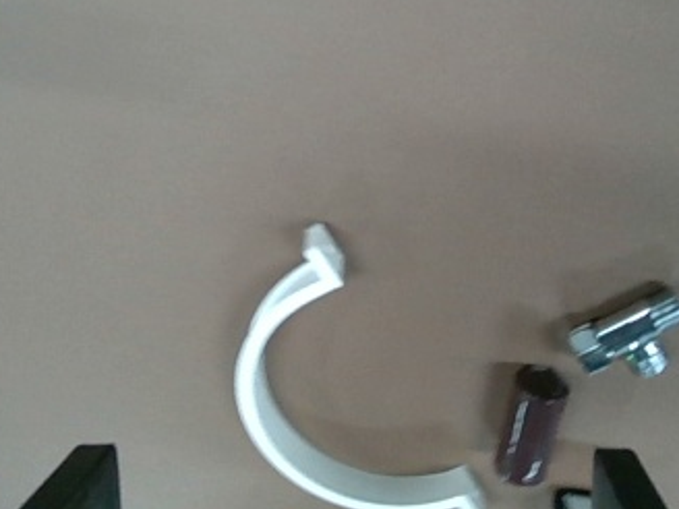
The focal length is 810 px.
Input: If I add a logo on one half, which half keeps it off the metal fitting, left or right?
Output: left
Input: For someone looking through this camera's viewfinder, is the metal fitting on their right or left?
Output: right
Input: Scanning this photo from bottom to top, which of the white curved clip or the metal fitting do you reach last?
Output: the metal fitting
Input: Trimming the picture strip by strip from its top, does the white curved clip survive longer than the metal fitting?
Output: yes
